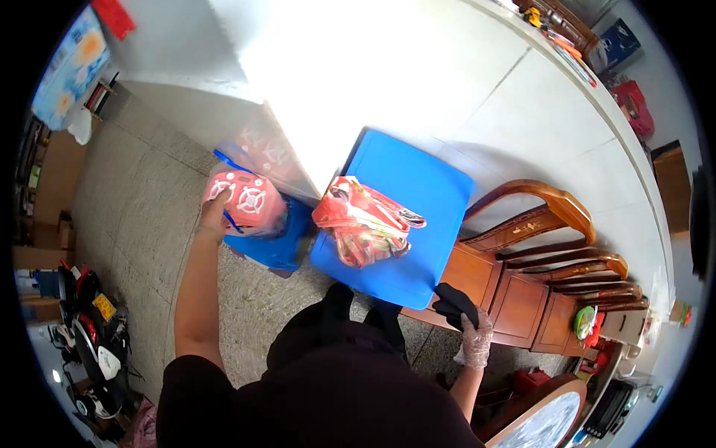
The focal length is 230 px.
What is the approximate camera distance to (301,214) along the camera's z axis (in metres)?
0.800

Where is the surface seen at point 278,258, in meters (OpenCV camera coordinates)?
(-0.302, 0.128, 0.807)

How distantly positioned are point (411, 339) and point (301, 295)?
721 mm

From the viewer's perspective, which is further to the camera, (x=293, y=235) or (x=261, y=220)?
(x=293, y=235)

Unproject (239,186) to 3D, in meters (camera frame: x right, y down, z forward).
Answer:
(-0.317, -0.101, 0.539)

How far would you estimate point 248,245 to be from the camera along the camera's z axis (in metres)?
0.747

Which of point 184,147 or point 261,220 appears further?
point 184,147

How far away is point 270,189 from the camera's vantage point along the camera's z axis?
21.60 inches

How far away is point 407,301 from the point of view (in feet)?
2.051

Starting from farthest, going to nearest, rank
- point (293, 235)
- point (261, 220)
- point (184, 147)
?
1. point (184, 147)
2. point (293, 235)
3. point (261, 220)

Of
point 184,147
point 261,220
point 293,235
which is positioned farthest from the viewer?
point 184,147

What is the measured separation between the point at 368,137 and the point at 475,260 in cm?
68.9

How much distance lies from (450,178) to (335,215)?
1.169ft

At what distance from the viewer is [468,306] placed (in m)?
0.423

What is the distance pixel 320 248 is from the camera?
614 mm

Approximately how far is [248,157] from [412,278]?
22.30 inches

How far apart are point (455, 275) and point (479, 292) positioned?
157 millimetres

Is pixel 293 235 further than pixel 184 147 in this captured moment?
No

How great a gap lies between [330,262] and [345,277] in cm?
5.8

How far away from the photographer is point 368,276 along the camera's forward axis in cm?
62.1

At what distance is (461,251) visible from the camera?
0.911m

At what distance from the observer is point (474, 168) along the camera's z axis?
0.581 m

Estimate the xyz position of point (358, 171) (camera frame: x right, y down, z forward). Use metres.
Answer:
(-0.004, -0.150, 0.641)
